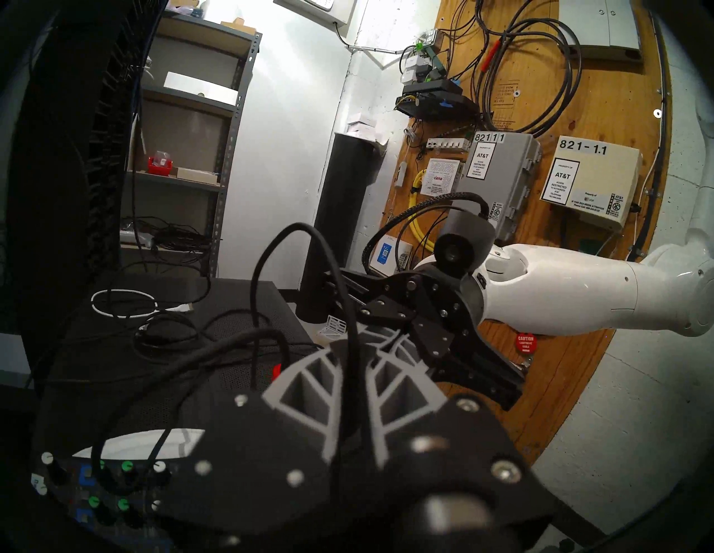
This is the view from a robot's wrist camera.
Q: Estimate how far from the lens the spot at (292, 424) is. Give it in centimeters. Round it. Number only.
A: 7
Q: what is distance between the spot at (183, 63) and the spot at (207, 167)
Give it in centimeters. Round it. Number only.
A: 57
Q: The spot at (210, 385) and the spot at (114, 430): distance? Give it in centimeters. Round it. Number only.
A: 11
Q: Report the point-to-point distance between the spot at (275, 294) and the spot at (292, 424). Give it in centimeters. Round it. Number only.
A: 49
Q: How far does the spot at (114, 430) lie from the point of view of this shot? Give it in centimeters. Round it. Number only.
A: 19
Q: What's the camera's distance to the spot at (210, 385)? Give it in centimeters. Round it. Number only.
A: 28
Q: depth of the spot at (183, 63)
Give it in centimeters. Round it. Number only.
A: 116
